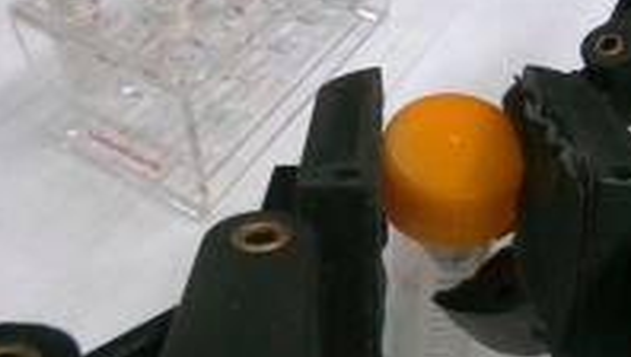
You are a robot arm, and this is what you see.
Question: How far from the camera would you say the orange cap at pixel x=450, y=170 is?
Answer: ~8.3 centimeters

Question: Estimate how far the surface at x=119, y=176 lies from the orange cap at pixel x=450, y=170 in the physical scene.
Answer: ~23.5 centimeters

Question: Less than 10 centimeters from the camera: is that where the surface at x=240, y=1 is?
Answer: No

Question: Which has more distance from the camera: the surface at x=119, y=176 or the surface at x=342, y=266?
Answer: The surface at x=119, y=176

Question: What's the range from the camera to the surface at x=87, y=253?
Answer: ~27.5 centimeters

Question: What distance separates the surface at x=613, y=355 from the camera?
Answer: ~7.8 centimeters

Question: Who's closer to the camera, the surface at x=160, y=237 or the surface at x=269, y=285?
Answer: The surface at x=269, y=285

